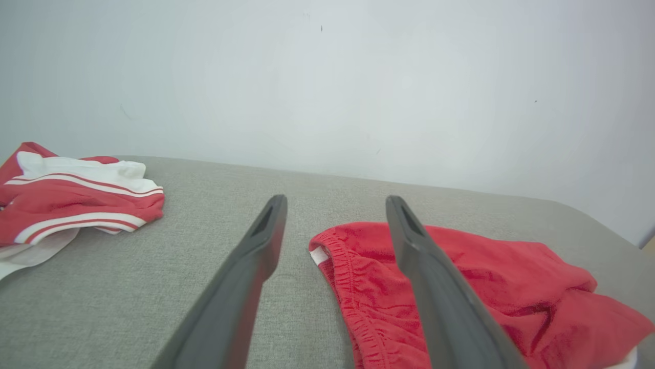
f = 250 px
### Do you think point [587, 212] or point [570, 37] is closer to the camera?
Point [570, 37]

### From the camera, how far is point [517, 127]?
65.1 cm

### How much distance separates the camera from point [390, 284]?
21.4 cm

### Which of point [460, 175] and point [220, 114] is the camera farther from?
Point [460, 175]

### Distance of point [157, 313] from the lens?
18.5 cm

